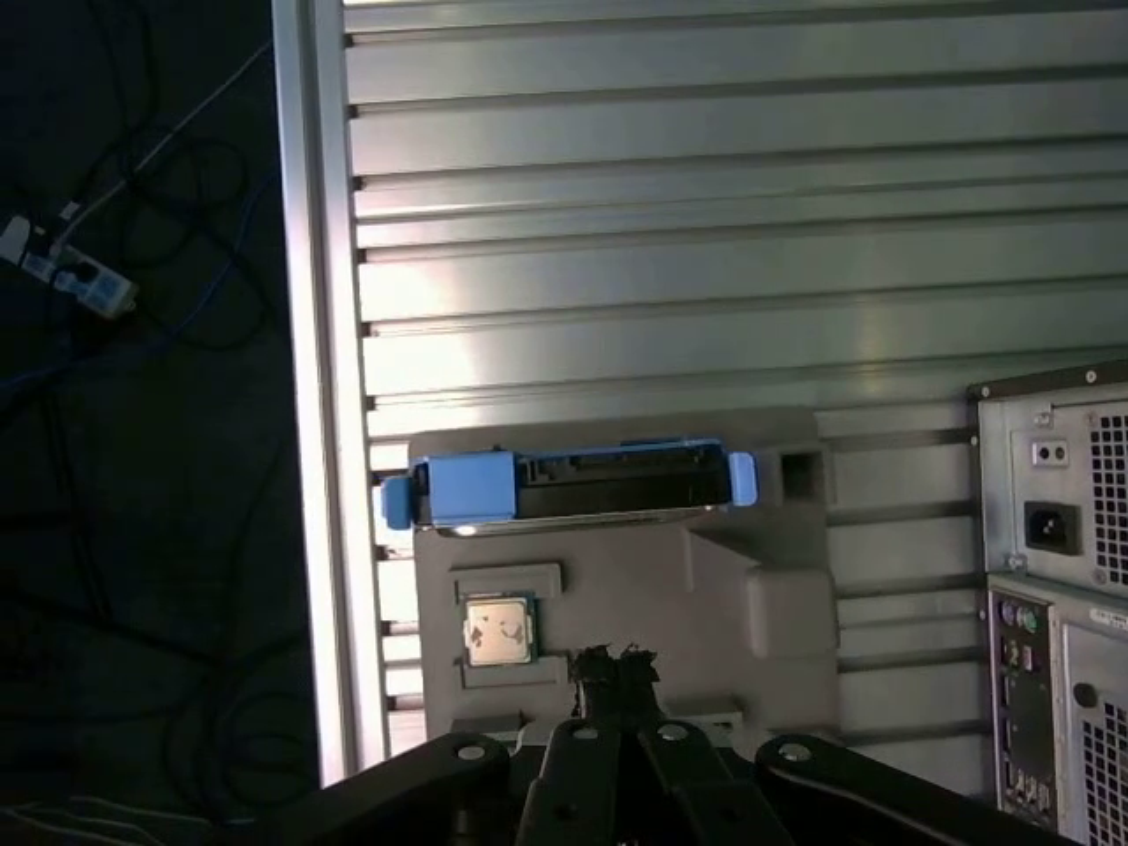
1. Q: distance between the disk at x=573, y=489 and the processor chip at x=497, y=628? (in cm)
15.8
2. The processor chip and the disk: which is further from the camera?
processor chip
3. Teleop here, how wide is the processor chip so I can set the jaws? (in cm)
3.6
